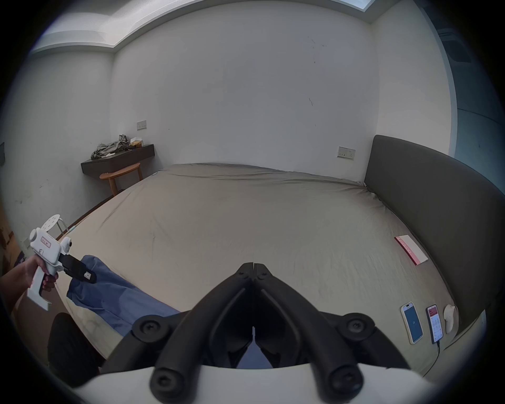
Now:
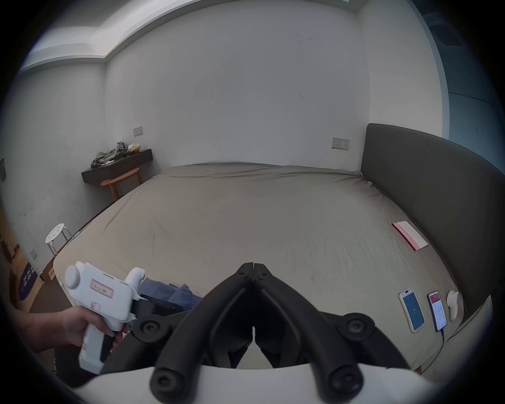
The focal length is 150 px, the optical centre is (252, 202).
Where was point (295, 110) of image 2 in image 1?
[303, 116]
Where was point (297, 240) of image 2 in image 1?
[304, 250]
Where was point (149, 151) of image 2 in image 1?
[151, 146]
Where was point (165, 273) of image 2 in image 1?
[165, 279]
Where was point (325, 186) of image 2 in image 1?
[330, 195]
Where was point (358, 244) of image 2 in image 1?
[363, 257]
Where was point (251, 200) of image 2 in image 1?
[256, 206]
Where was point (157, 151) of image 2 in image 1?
[160, 147]
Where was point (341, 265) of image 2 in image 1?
[347, 278]
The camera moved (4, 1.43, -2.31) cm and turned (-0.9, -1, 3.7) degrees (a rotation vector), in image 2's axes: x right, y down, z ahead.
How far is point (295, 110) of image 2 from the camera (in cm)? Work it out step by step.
Match in image 1: (303, 116)
Lens distortion: too large to triangulate
Depth: about 108.9 cm
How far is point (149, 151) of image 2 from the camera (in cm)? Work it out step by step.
Match in image 1: (151, 146)
Lens distortion: too large to triangulate
Depth: about 141.8 cm
